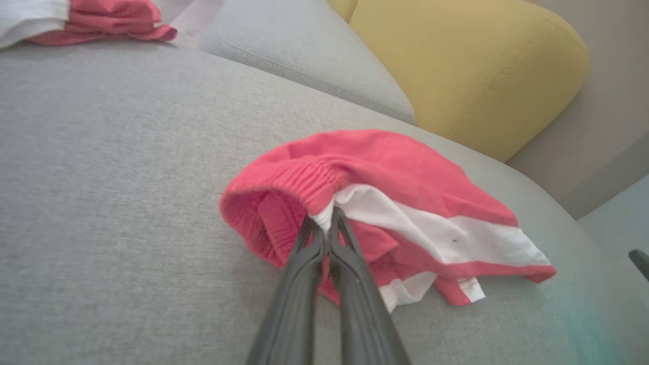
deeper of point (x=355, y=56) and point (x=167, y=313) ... Point (x=355, y=56)
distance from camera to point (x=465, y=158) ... 0.431 meters
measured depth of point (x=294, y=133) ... 0.249 meters
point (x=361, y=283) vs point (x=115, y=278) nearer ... Point (x=361, y=283)
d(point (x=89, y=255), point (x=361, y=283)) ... 0.132 meters
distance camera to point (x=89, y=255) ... 0.115 meters
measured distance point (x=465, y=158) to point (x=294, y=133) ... 0.331 meters
